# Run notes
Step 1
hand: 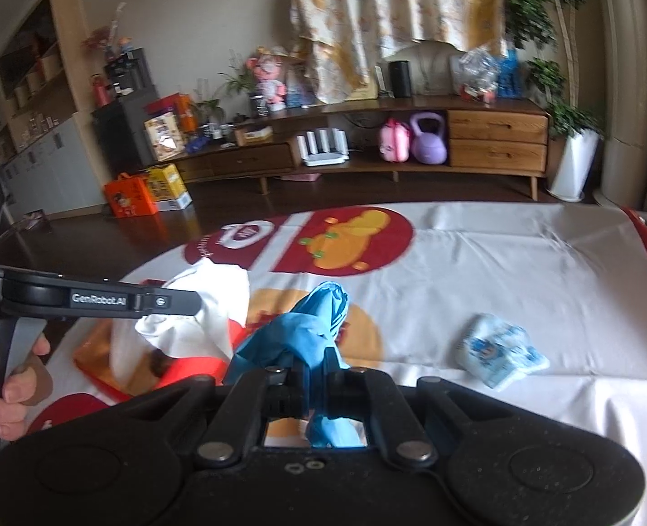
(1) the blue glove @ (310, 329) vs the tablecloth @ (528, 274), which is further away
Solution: the tablecloth
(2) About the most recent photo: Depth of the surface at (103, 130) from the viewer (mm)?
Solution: 2050 millimeters
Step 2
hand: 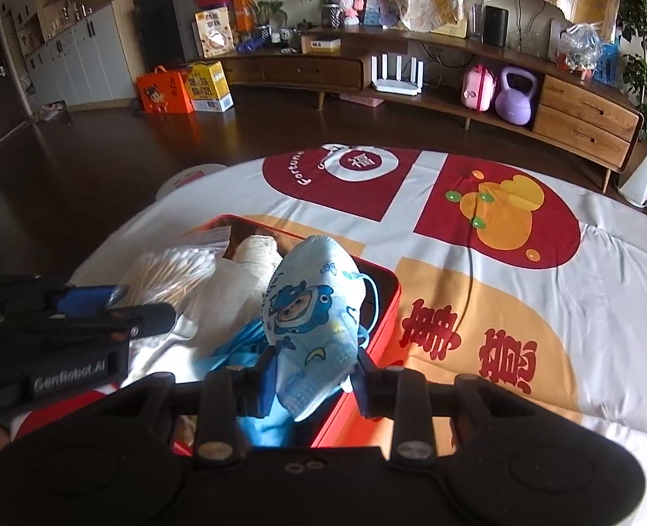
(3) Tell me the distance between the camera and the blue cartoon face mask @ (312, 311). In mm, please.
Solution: 140 millimeters
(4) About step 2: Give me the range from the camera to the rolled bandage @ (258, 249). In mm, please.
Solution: 280 millimeters
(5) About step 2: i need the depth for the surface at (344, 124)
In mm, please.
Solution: 1618 millimeters
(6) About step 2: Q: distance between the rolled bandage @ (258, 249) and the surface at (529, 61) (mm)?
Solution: 1566 millimeters
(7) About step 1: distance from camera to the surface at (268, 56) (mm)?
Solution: 1714 millimeters
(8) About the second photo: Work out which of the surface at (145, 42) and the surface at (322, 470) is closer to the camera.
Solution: the surface at (322, 470)
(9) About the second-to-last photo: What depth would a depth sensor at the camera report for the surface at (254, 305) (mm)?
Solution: 479 millimeters
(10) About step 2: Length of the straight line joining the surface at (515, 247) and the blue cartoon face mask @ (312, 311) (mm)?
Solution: 303 millimeters
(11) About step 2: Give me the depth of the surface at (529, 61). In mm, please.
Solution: 1106 millimeters
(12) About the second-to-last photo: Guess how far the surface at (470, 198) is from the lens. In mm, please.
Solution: 1550 millimeters
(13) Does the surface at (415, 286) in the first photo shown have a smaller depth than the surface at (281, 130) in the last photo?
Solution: yes
